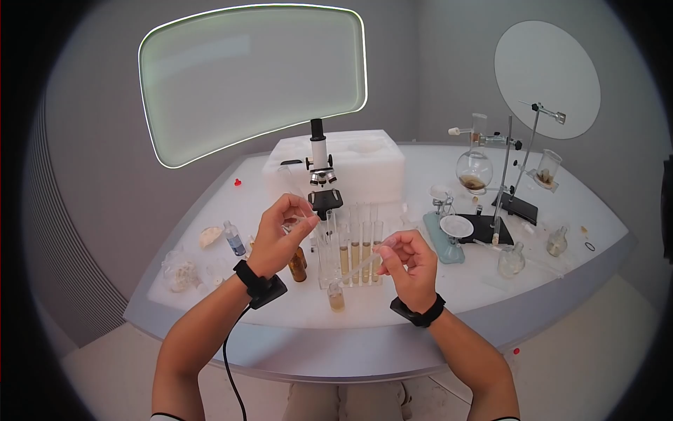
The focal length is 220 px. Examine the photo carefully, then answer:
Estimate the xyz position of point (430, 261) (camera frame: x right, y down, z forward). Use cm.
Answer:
(11.0, 7.2, 27.6)

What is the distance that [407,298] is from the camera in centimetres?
28.5

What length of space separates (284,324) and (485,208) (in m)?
0.703

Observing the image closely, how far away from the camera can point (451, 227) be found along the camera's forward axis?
455 millimetres

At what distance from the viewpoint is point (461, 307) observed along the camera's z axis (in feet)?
1.241

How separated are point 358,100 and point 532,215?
1.575 metres

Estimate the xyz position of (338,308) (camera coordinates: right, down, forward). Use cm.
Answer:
(-2.4, 19.1, 38.9)

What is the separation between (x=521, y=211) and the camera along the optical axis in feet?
1.956

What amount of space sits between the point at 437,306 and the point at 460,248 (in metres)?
0.245

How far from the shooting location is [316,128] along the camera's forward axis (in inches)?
18.14

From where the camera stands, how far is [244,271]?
27.0cm

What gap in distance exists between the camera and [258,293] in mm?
282

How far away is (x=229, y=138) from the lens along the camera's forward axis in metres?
1.237

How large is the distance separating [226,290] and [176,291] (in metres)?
0.315

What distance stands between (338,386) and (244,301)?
451mm

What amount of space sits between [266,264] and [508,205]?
0.789m

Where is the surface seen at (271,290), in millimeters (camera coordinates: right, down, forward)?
(-124, 127, 304)

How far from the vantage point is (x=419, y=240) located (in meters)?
0.285
